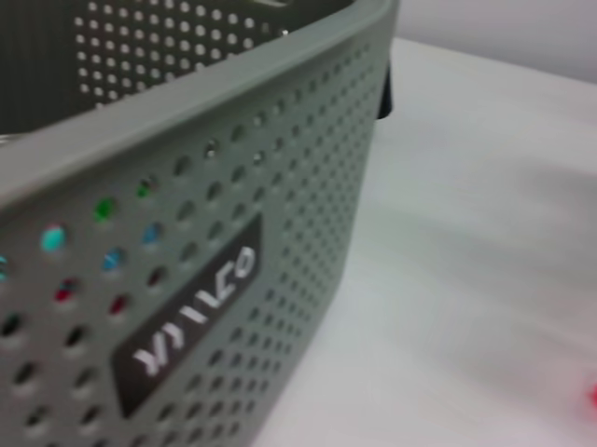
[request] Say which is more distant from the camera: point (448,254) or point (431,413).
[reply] Point (448,254)
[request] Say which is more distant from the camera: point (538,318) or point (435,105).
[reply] Point (435,105)
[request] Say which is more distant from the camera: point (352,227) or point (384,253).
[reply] Point (384,253)
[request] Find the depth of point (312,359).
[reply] 263 millimetres
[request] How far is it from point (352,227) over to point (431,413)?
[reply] 90 millimetres
